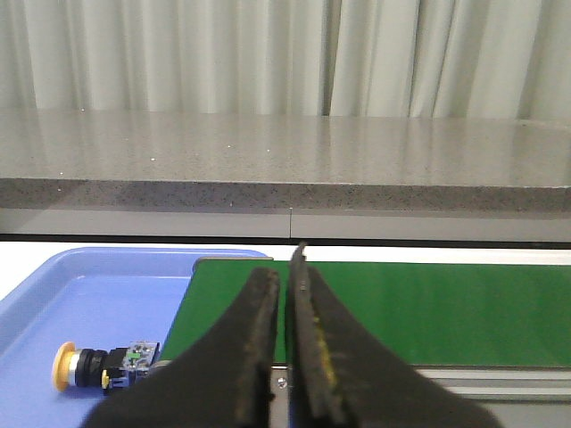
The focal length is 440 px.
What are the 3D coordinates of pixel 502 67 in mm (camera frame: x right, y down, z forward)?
(553, -324, 1128)

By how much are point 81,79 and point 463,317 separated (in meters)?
1.101

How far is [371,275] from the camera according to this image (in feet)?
1.370

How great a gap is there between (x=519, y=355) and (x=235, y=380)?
1.031ft

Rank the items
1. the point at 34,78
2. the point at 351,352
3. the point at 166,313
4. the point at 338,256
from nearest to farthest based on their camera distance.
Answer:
the point at 351,352 → the point at 166,313 → the point at 338,256 → the point at 34,78

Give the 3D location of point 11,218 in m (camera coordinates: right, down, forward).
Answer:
(-0.391, 0.035, 0.627)

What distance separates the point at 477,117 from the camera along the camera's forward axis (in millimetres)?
1174

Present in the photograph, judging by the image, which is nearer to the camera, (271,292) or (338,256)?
(271,292)

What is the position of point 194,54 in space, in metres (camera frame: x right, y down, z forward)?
(-0.232, -0.350, 1.104)

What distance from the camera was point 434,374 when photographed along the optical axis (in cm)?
30.1

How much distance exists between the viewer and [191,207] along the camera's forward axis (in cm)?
61.4

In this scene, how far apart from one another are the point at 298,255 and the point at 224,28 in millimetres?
1049

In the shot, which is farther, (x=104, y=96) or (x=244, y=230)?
(x=104, y=96)

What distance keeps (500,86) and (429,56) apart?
0.212 meters

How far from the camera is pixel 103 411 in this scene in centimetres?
5.5

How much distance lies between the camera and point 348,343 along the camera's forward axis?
0.252 ft

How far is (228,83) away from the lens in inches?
44.78

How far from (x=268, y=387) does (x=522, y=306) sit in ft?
1.173

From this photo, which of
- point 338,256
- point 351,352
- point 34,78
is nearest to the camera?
point 351,352

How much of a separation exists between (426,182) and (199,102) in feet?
2.343

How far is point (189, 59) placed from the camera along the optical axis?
1.114 meters

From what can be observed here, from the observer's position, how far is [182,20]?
1081 millimetres

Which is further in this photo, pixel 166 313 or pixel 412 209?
pixel 412 209
